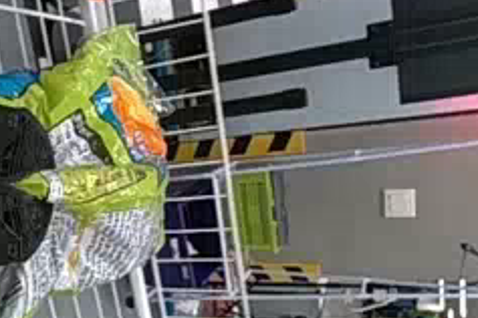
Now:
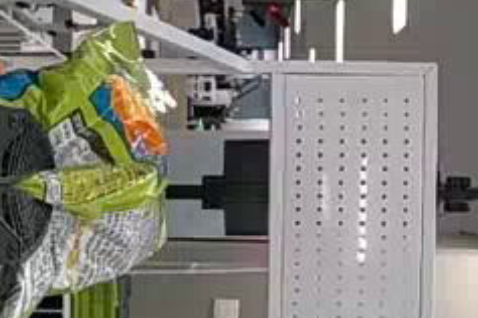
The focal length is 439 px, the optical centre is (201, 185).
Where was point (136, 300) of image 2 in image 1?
[293, 199]
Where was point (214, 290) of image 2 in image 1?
[385, 180]
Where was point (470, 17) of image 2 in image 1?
out of view
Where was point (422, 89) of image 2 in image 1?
out of view
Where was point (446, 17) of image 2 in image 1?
out of view
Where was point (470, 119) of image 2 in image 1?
out of view
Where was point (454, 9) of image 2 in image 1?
out of view
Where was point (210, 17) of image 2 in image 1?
out of view
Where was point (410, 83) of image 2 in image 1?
out of view
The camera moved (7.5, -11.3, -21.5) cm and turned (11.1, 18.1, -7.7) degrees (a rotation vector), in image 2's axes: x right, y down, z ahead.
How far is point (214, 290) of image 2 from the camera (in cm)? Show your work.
Same point in image 1: (385, 180)
Lens distortion: small
With the camera's turn undone = (385, 180) rotated by (-11.1, -18.1, 7.7) degrees = (232, 278)
Parallax in x = 232 - 214 = 18 px
Pixels from centre = 232 - 201 = 31 px
Depth = (focal length * move right - pixels from centre * move ahead) / parallax = (439 * 7.5 - 31 * (-21.5)) / 18 = (3292.5 - (-666.5)) / 18 = 3959 / 18 = 219.9 cm
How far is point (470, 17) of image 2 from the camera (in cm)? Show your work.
Same point in image 1: out of view, so can't triangulate
Estimated depth ~ 278.0 cm
